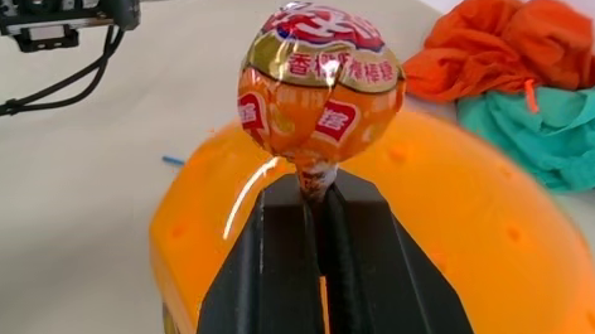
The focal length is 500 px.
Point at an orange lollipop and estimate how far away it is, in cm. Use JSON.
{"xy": [322, 82], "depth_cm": 7.4}
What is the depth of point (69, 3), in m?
0.30
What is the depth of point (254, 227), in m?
0.08
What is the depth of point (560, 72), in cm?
62.5
